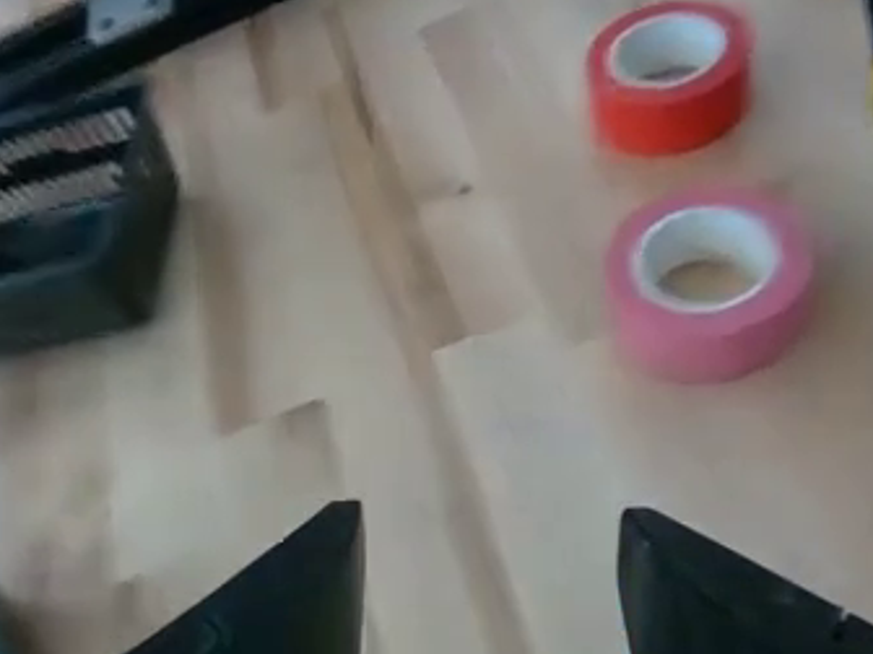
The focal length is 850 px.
Input: How far away does the pink tape roll sit from the point where this was shot, in inches? Return JSON.
Output: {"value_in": 9.8}
Input: Measured side to side, is the pink tape roll larger than 4 inches? Return JSON.
Output: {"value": false}
